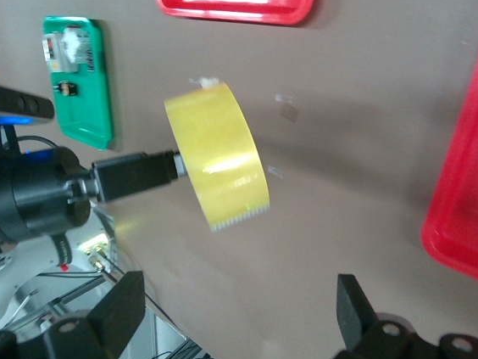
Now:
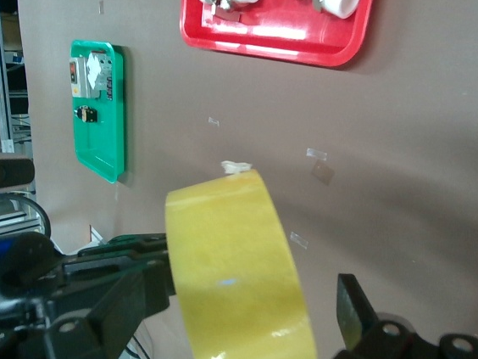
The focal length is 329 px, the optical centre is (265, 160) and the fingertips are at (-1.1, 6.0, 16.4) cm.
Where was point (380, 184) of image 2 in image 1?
[334, 116]
